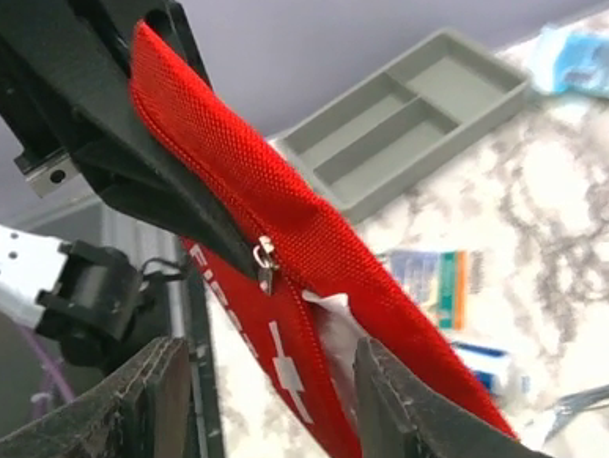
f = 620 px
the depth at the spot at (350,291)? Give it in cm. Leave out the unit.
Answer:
15.9
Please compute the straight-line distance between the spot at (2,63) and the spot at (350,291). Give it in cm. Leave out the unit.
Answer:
12.5
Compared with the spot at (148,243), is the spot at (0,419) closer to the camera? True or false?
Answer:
true
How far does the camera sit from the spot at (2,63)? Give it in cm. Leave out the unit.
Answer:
18.7
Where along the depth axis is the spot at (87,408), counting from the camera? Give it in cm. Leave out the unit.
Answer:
9.4
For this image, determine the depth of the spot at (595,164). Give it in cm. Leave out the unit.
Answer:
57.6
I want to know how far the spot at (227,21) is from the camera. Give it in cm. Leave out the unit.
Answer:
67.3
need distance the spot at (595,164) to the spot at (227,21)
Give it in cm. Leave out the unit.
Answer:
39.8
